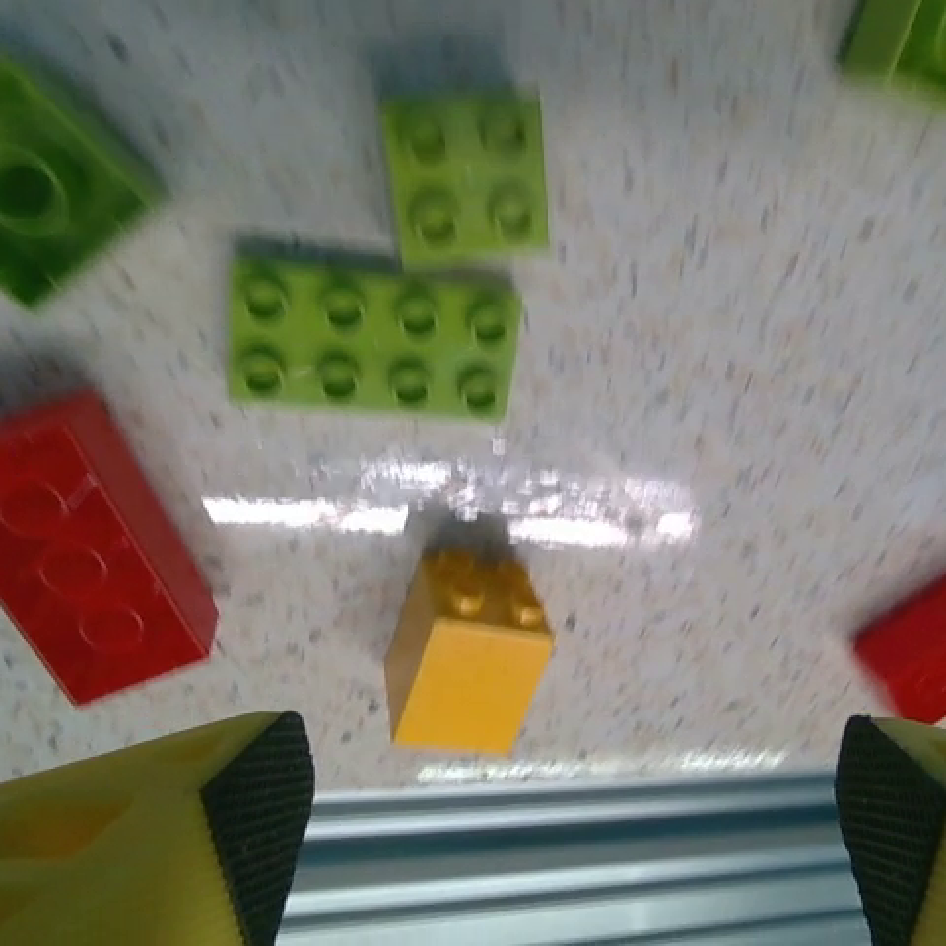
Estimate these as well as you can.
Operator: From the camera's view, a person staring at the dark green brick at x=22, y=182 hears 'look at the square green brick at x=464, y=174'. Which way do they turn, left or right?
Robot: right
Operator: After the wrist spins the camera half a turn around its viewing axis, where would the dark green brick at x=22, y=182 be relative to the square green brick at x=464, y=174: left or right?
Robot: right
